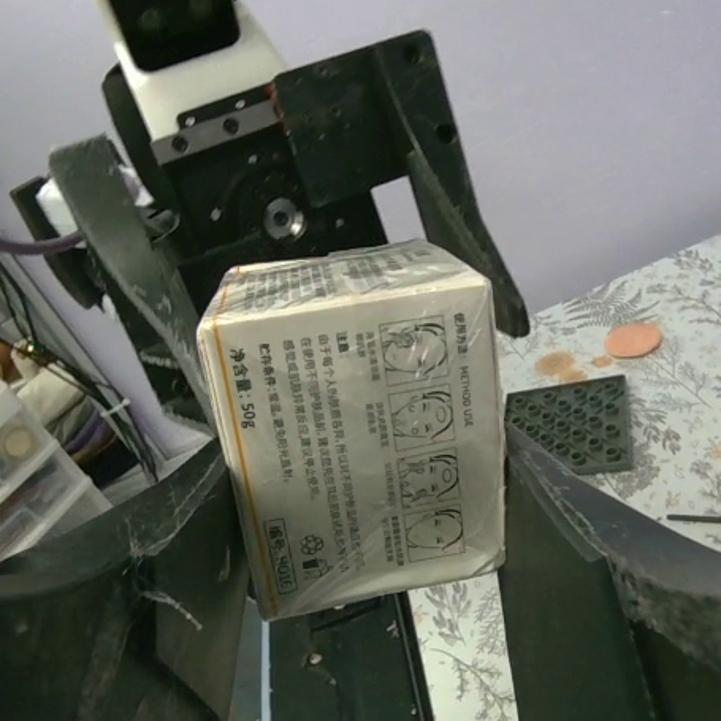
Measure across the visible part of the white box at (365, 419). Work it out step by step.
Physical size ≈ 4.7 cm
Edge pixels: (224, 450), (500, 390)
Apparent size = √((500 − 224)² + (450 − 390)²) = 282 px
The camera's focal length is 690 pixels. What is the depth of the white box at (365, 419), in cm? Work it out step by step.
Depth = focal length × physical size / apparent size = 690 × 4.7 / 282 = 11.5 cm
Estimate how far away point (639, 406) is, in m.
0.68
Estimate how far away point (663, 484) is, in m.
0.59
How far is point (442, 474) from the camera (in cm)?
11.8
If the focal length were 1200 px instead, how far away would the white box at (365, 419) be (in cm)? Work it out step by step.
Depth = focal length × physical size / apparent size = 1200 × 4.7 / 282 = 20.0 cm
